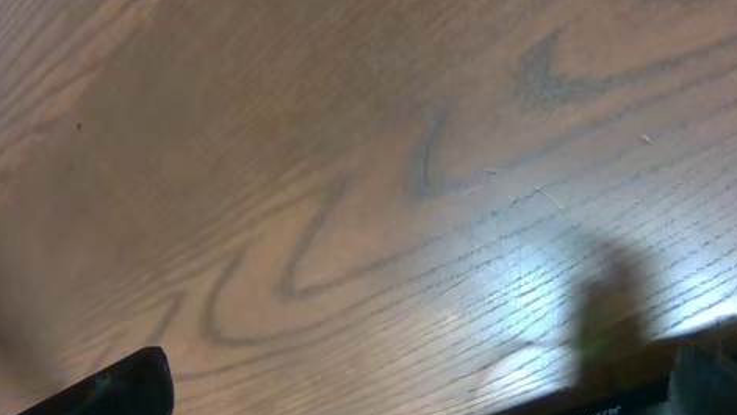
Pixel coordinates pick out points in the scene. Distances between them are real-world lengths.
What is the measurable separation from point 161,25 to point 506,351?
332mm

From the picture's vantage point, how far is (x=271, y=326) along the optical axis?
41.1 cm

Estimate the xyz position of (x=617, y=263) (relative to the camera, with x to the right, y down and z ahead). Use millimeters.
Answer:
(145, 33, 283)

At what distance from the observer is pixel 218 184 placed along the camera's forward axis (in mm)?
395

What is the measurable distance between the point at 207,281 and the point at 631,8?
359 mm

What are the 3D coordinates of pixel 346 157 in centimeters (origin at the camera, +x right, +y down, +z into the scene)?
(-1.4, -3.3, 34.1)

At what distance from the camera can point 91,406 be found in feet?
0.26

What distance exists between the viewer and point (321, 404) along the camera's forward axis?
1.352 ft

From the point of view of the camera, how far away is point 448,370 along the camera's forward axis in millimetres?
352

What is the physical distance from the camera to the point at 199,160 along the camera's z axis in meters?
0.40

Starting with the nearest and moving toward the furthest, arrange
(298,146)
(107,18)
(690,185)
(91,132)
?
(690,185) < (298,146) < (107,18) < (91,132)

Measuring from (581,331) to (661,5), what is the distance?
190 mm

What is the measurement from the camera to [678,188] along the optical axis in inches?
10.17

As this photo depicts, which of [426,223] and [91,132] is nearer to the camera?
[426,223]

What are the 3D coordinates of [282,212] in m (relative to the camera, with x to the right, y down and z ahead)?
(-0.061, 0.003, 0.376)

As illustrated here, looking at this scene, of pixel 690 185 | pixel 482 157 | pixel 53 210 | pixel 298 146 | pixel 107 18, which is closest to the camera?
pixel 690 185

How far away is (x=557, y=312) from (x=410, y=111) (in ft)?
0.51

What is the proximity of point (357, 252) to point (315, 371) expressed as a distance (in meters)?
0.11

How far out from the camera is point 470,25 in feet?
0.93

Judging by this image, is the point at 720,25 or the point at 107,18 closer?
the point at 720,25

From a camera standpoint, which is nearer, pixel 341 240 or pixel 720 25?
pixel 720 25

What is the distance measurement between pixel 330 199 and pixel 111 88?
0.671 ft

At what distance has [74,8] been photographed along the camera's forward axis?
1.343 ft
